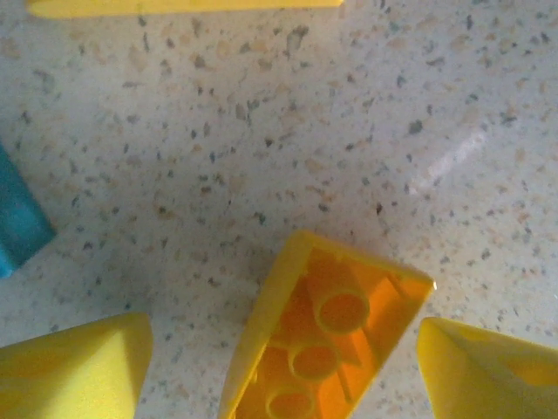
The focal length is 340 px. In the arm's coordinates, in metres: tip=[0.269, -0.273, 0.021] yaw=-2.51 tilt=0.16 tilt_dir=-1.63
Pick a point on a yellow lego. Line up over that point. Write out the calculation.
Yellow lego: at (336, 305)
Spot straight below the gripper: (283, 333)
Error right in the image ≈ 0.012 m
Error up in the image ≈ 0.016 m
Image right, in the arm's axes = (cos(yaw), sin(yaw)) = (cos(-2.51), sin(-2.51)) = (-0.807, -0.590)
Image up, in the arm's axes = (-sin(yaw), cos(yaw)) = (0.590, -0.807)
Move = error right × image right + error up × image up = 0.012 × (-0.807, -0.590) + 0.016 × (0.590, -0.807) = (0.000, -0.020) m
Target = tip + move = (0.269, -0.273) + (0.000, -0.020) = (0.269, -0.293) m
Distance to move = √(0.000² + (-0.020)²) = 0.02000 m
Lined up before moving (within 0.02 m)? 0.02000 ≥ 0.02, so no
